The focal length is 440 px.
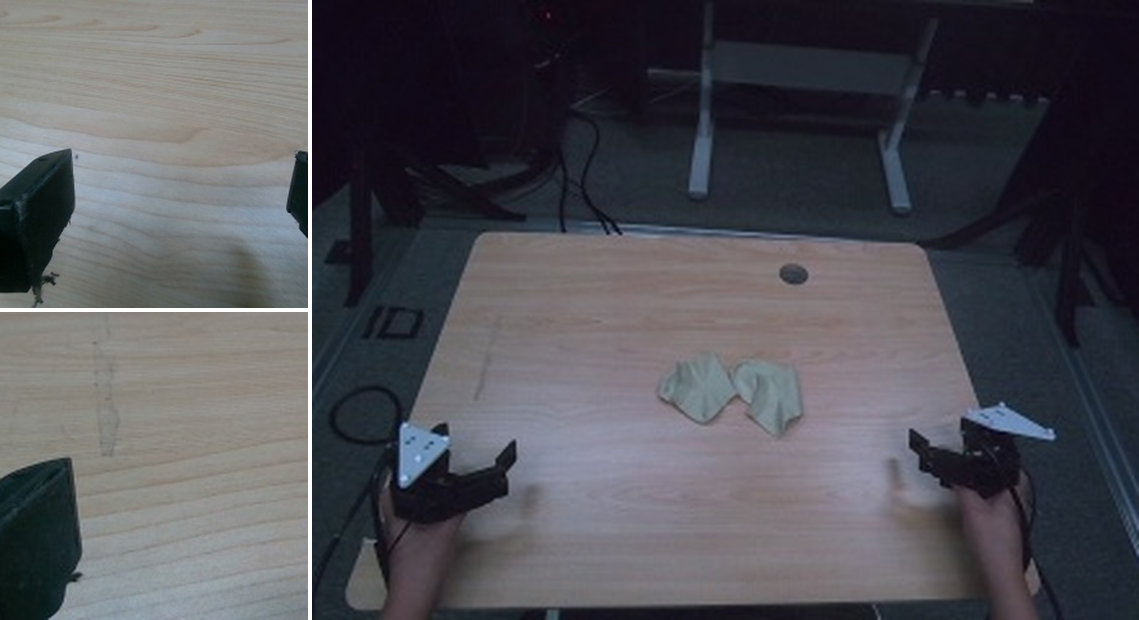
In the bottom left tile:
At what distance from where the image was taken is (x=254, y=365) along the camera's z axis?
0.229 m

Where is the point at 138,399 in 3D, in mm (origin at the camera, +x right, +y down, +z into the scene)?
(-6, -32, 216)

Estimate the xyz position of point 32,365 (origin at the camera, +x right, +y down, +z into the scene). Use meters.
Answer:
(-0.061, -0.053, 0.245)

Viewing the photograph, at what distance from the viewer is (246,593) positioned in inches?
5.34

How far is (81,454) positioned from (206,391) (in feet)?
0.228

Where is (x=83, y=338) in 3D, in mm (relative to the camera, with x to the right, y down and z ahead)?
(-39, -73, 262)

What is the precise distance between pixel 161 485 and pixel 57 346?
4.91 inches

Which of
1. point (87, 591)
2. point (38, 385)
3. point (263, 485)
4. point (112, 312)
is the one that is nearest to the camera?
point (87, 591)

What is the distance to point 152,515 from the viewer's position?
0.535 ft

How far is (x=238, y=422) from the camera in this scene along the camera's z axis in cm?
19.6

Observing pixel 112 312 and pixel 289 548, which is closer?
pixel 289 548

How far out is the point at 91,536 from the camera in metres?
0.160

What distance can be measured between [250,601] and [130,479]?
0.070 metres

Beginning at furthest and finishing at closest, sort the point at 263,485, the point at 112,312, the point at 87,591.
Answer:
the point at 112,312
the point at 263,485
the point at 87,591

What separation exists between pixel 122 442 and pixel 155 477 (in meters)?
0.026

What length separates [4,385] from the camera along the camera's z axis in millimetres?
233

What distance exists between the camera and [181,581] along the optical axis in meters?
0.142

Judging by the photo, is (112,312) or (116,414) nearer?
(116,414)

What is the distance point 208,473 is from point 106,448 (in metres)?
0.046

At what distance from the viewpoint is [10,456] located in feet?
0.635

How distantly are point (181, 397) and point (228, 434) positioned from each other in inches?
1.44

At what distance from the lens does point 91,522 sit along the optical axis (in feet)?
0.540

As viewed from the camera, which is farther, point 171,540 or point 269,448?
point 269,448
